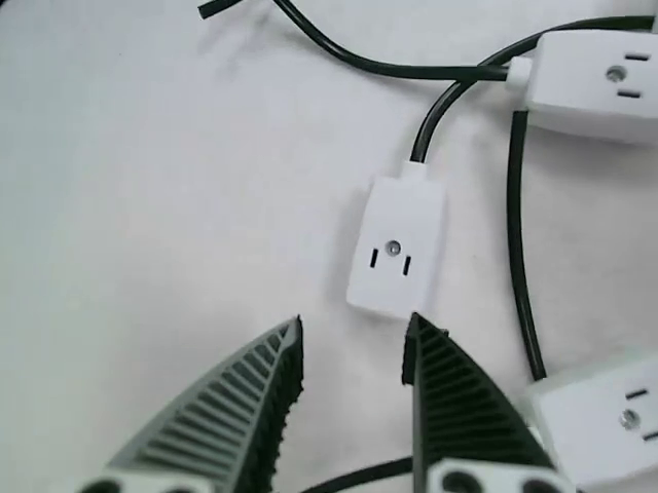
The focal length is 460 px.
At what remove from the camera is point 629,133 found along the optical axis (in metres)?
0.165

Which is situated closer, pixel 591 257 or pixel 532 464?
pixel 532 464

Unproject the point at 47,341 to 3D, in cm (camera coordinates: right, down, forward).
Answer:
(-16.6, 5.6, 27.3)

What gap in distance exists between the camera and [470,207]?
0.186 meters

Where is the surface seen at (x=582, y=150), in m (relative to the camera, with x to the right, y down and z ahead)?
(0.093, -0.036, 0.173)

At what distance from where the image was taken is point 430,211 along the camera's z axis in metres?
0.183

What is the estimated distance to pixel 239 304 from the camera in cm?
22.5

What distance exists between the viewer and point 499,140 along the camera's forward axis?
0.604 feet

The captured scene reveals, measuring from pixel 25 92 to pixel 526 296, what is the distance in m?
0.302

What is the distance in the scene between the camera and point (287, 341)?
0.385 ft

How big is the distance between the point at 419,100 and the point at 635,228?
95mm

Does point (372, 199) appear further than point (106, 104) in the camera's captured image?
No

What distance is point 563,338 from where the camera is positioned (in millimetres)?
172

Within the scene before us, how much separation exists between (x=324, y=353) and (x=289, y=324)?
8.5 centimetres

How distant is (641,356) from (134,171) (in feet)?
0.793

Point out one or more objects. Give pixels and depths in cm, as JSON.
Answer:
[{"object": "white outlet socket", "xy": [396, 248], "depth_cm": 18.6}]

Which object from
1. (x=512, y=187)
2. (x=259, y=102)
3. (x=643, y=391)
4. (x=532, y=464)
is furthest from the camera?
(x=259, y=102)

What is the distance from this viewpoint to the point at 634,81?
0.522 feet
